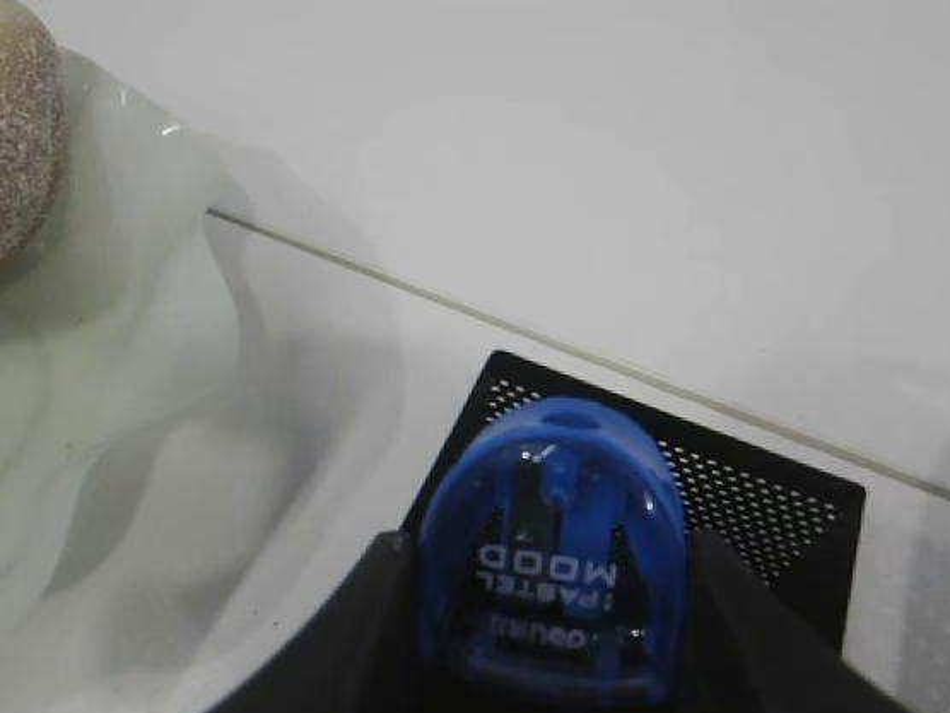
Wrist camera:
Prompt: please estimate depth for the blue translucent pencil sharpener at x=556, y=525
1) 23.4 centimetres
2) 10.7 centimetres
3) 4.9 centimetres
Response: 2

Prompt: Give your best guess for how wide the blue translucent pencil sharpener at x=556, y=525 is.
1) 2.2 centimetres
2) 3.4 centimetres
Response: 2

